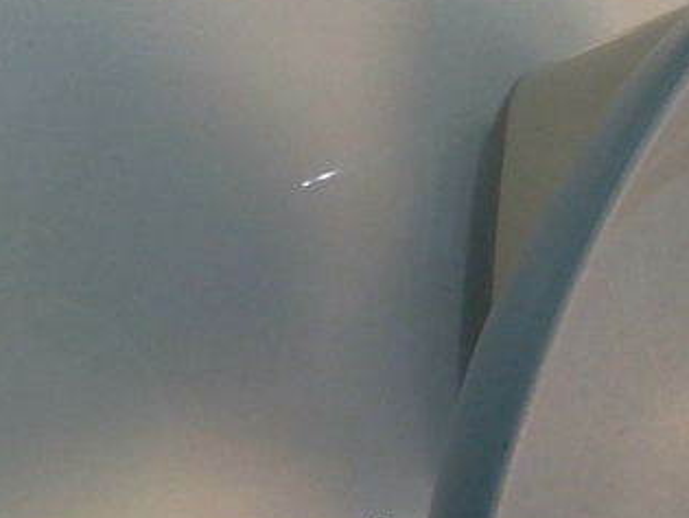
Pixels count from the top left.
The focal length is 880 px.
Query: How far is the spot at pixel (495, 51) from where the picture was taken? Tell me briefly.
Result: Around 47.2 cm.
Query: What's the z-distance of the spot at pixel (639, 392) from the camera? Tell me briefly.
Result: Close to 12.4 cm.
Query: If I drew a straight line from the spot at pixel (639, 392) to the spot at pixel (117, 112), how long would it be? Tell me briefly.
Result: About 28.2 cm, straight-line.
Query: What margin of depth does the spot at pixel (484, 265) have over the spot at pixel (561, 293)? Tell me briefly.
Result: Roughly 37.2 cm farther from the camera.
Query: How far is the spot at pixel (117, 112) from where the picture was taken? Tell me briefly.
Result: The depth is 36.0 cm.
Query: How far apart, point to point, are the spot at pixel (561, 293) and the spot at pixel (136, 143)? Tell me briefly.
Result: I'd say 30.3 cm.
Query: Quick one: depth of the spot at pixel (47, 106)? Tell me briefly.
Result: Looks like 34.4 cm.
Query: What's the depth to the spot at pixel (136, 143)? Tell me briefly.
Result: 36.2 cm, roughly.
